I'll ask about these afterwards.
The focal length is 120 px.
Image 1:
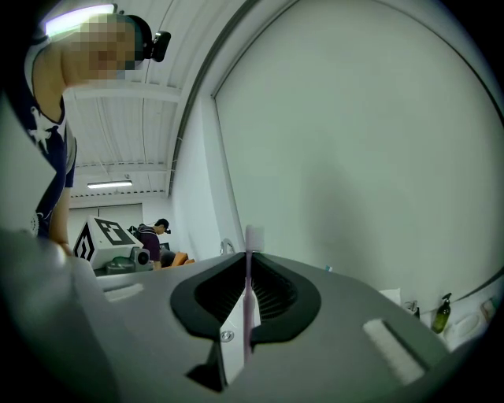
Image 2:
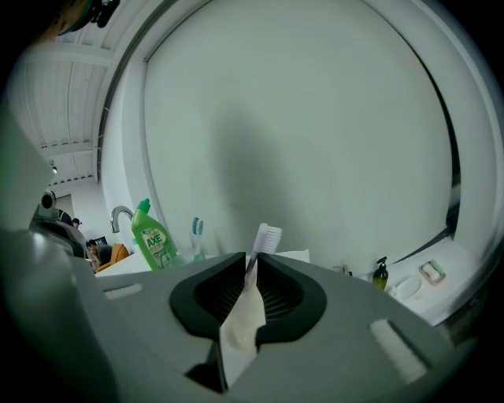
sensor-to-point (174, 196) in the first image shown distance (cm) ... 289.1
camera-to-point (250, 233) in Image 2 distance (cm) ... 43.7
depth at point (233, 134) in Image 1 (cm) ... 84.4
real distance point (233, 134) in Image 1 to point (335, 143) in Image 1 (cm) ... 72.0
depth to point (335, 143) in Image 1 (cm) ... 36.6
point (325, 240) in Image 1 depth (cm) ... 41.9
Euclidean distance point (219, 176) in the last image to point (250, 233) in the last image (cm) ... 24.4
